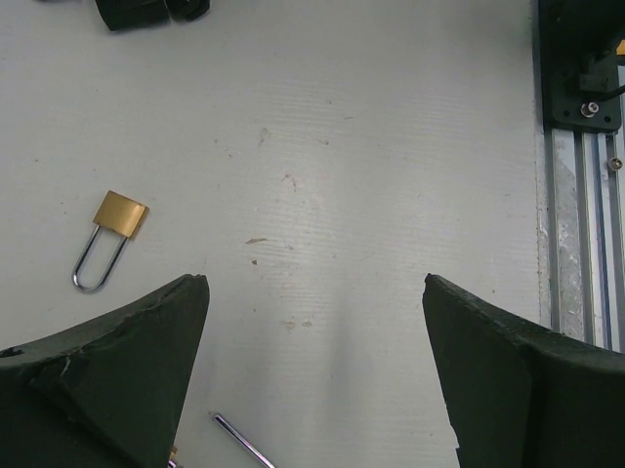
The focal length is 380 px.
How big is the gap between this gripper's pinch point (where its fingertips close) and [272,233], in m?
0.149

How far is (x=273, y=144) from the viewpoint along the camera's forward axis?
30.6 centimetres

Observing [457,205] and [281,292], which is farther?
[457,205]

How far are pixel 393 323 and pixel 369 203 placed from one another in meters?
0.095

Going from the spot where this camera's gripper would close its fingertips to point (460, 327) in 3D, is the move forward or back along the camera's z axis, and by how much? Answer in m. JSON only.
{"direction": "back", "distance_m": 0.040}

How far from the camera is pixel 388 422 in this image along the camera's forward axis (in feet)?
0.917

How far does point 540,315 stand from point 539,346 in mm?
272

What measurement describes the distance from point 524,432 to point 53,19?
1.310 ft

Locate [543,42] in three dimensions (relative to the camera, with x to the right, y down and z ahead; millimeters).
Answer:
(214, -182, 352)

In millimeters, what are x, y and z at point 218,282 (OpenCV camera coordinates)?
(-70, 33, 283)

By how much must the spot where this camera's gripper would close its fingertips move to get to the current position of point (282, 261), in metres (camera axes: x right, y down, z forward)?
(-0.023, 0.000, 0.141)

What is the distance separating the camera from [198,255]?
284 mm

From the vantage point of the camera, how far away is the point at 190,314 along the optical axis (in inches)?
5.19

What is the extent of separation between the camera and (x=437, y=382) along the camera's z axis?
28.9 cm

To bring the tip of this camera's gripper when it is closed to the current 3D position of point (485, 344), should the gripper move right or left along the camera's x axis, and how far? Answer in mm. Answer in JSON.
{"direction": "right", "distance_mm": 42}

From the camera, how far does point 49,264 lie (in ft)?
0.890

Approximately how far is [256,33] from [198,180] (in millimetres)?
137

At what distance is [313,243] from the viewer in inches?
11.65

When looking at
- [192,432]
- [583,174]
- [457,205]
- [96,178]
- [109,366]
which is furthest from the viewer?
[583,174]

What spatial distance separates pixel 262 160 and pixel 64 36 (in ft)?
0.611

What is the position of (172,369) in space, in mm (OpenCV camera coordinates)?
(-43, 40, 115)

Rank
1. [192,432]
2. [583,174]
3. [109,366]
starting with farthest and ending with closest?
1. [583,174]
2. [192,432]
3. [109,366]

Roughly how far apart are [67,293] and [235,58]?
0.224 meters

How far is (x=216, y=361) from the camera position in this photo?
0.273m

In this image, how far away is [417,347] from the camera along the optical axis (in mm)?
291

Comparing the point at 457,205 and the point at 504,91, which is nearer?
the point at 457,205

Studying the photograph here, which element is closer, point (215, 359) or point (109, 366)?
point (109, 366)
